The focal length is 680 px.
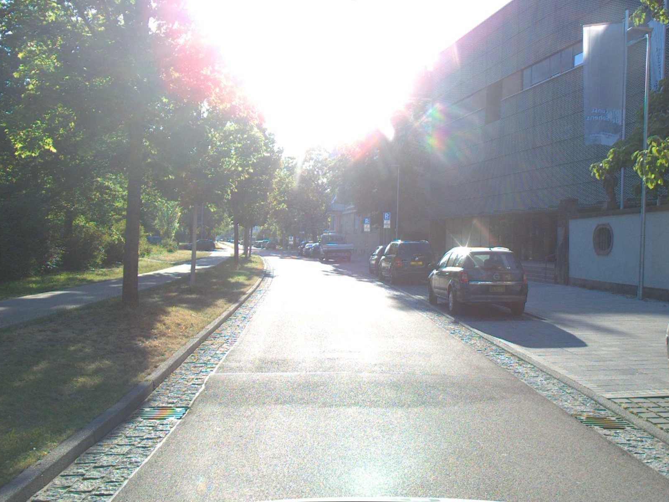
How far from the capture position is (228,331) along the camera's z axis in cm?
1201

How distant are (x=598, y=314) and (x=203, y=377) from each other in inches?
393

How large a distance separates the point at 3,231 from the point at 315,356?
12.5m

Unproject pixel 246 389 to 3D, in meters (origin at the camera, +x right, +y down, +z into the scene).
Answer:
(-0.95, 1.44, 7.40)

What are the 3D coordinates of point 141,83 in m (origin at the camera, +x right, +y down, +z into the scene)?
(-2.79, -2.31, 9.86)

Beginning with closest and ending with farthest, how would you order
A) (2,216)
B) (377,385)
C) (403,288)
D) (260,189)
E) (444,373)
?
(377,385), (444,373), (2,216), (403,288), (260,189)

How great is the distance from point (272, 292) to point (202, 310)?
6.48m

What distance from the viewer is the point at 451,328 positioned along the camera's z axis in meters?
13.3

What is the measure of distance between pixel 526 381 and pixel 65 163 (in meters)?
22.1

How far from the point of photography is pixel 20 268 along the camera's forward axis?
18906mm

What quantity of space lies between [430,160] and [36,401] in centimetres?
5235

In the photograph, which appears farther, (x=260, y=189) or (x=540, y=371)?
(x=260, y=189)

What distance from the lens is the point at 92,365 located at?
8038mm

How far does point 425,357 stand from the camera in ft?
30.9

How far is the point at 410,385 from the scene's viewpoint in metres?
7.47

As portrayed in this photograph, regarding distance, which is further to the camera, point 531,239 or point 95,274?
point 531,239

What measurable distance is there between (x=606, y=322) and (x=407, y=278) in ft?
40.8

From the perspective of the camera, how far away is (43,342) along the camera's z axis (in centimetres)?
902

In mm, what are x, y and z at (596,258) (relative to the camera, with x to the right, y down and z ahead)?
(8760, 250, 22398)

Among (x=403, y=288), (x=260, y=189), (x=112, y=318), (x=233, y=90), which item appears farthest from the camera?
(x=260, y=189)

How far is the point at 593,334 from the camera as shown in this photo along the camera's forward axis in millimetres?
12150

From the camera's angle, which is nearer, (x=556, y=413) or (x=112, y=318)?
(x=556, y=413)

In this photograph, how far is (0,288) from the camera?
16.8 m
